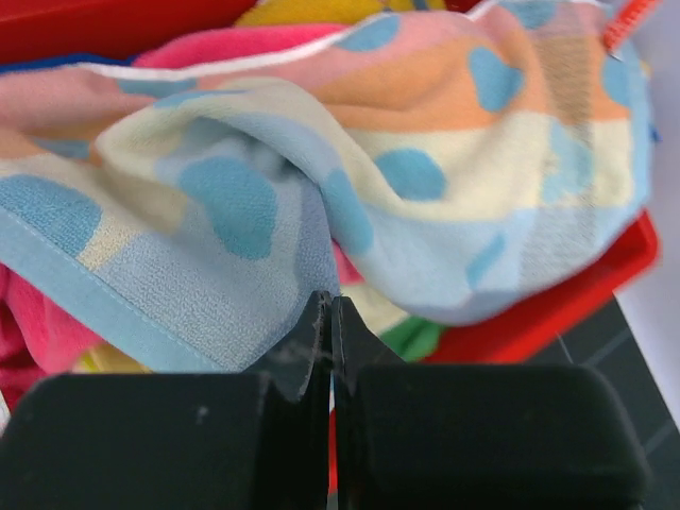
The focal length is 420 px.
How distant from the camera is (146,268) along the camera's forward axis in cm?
13.7

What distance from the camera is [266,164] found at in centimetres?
17.2

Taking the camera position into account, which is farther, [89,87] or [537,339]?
[537,339]

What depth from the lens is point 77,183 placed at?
0.145 meters

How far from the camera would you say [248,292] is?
146mm

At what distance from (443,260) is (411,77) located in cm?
11.0

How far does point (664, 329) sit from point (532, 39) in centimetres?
30.0

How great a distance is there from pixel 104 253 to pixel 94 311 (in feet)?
0.062

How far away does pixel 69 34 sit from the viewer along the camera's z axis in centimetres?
21.6

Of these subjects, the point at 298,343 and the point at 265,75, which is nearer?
the point at 298,343

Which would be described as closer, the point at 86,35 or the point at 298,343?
the point at 298,343

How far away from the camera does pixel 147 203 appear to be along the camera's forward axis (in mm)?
160

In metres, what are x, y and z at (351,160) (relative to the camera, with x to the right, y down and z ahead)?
(0.005, -0.047, 0.203)

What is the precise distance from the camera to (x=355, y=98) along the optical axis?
0.243m

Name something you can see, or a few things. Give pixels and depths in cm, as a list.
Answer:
- patchwork towel [425, 159]: 24.2 cm

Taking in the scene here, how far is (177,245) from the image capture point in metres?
0.148

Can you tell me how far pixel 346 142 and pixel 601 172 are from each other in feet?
0.676

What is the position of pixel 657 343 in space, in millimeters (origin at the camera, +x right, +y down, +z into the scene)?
(311, 85, 405)
